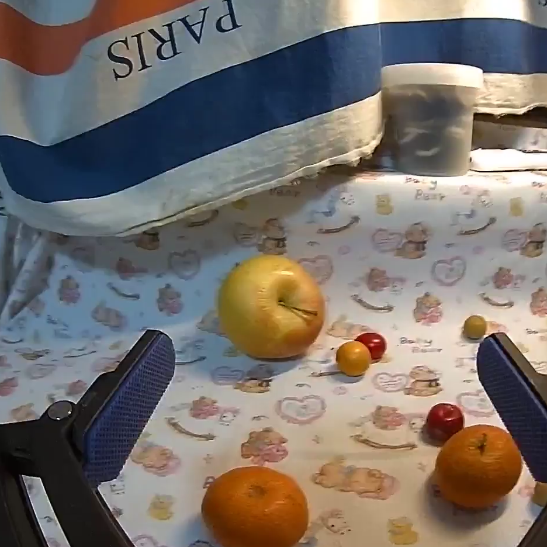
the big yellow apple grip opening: 8.6 cm
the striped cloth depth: 25.8 cm
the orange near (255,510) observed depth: 11.9 cm
